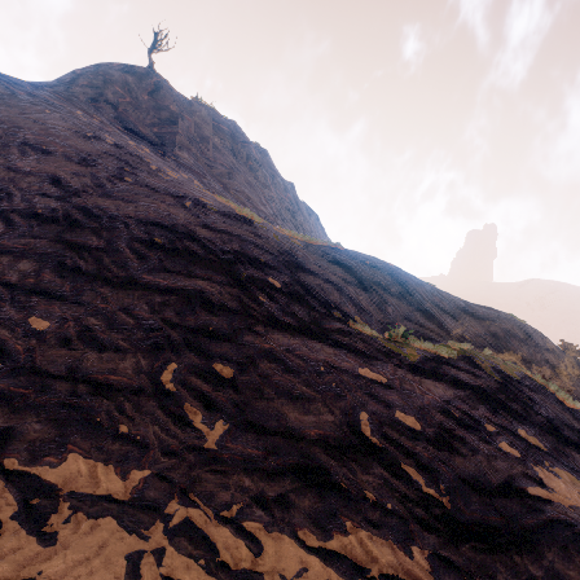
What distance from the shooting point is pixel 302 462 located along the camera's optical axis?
5.09m

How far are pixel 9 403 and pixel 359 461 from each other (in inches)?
170

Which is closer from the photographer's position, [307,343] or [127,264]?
[307,343]

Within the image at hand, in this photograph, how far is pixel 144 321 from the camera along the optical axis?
24.0ft

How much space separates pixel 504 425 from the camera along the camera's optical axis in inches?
284

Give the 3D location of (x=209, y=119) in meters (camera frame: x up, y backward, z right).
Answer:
(13.07, -32.03, -6.18)

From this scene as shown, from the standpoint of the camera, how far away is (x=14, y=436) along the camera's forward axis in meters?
4.47

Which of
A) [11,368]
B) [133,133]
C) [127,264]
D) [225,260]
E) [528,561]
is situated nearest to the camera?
[528,561]

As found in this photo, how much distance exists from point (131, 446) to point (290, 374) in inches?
110

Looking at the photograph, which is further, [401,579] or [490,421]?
[490,421]

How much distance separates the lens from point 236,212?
14.5 meters

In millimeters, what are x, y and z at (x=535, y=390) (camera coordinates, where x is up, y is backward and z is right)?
(-2317, -9410, 5671)

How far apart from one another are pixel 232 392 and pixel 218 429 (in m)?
0.84

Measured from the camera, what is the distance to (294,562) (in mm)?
3734

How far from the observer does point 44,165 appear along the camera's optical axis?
1284 cm

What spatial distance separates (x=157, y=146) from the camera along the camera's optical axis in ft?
80.9

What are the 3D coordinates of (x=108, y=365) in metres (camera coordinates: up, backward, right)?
(-1.10, -6.07, -2.63)

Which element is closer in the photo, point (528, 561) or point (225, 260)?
point (528, 561)

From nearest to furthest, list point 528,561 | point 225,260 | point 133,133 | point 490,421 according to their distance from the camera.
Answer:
point 528,561, point 490,421, point 225,260, point 133,133

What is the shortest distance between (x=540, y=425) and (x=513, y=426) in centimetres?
103

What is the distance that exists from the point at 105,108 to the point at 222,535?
27.1 m

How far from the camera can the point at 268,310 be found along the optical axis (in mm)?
8614

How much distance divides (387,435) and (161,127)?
2686cm
